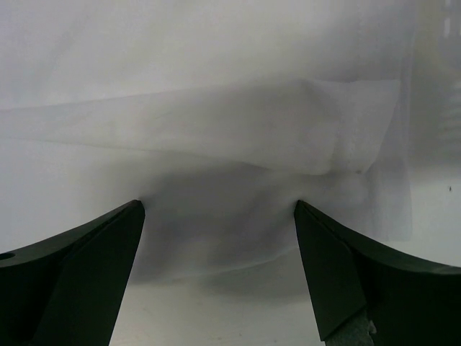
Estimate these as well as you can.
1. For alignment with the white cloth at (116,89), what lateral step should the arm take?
left 4.9 centimeters
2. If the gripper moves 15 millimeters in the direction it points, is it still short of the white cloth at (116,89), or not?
yes
